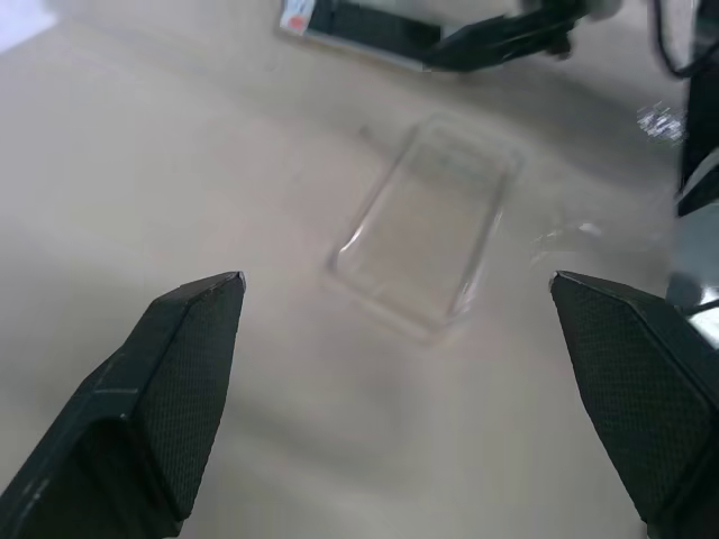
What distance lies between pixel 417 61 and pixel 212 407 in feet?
0.84

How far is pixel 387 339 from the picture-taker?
17.4 centimetres

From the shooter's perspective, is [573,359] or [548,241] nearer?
[573,359]

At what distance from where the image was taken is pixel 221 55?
239mm

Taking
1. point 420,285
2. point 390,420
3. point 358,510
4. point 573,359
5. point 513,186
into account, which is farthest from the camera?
point 513,186

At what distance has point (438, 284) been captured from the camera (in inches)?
7.66

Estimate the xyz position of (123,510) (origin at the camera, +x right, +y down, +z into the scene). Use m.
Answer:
(-0.032, 0.032, 0.058)

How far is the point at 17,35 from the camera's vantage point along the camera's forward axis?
0.21 meters

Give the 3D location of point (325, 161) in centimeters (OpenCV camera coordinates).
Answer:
(-1.7, -5.5, 22.3)

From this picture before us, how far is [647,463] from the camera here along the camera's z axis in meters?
0.07

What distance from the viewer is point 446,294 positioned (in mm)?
192

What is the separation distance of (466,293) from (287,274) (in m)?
0.08

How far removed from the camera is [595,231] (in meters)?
0.24

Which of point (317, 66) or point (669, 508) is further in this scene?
point (317, 66)

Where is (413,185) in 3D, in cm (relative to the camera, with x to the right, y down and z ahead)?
(2.7, -4.3, 22.5)

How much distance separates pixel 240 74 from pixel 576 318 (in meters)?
0.21

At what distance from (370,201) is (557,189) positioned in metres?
0.11

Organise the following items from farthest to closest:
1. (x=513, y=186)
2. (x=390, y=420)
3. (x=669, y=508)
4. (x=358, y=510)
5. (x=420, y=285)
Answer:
1. (x=513, y=186)
2. (x=420, y=285)
3. (x=390, y=420)
4. (x=358, y=510)
5. (x=669, y=508)

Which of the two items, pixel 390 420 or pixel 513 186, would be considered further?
pixel 513 186

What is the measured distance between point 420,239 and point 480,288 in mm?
35

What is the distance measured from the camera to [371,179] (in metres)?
0.22

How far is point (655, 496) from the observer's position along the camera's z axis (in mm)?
65

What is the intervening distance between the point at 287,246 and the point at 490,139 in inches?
5.65
